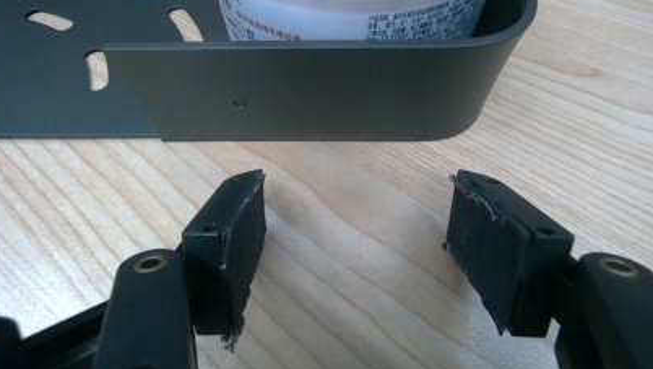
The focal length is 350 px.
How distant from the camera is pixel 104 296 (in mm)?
99

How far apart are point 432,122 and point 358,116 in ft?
0.083

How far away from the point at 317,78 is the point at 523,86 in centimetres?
9.1

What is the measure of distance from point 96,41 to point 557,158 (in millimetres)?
190

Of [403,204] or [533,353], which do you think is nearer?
[533,353]

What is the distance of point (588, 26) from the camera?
0.157m

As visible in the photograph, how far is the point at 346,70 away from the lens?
0.318 feet

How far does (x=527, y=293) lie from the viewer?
0.212 ft

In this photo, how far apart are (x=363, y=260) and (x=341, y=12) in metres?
0.068

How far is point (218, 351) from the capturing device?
0.092 m

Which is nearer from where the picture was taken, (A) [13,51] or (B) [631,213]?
(B) [631,213]

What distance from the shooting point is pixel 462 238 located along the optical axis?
0.280ft

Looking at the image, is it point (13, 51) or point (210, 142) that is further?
point (13, 51)

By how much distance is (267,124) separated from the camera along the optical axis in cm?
11.7

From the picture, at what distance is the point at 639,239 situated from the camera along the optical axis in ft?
0.355

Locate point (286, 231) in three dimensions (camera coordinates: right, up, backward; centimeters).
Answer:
(-1.2, -1.5, -10.9)

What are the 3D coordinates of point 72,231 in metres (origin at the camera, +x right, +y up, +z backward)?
(-0.080, -0.015, -0.109)
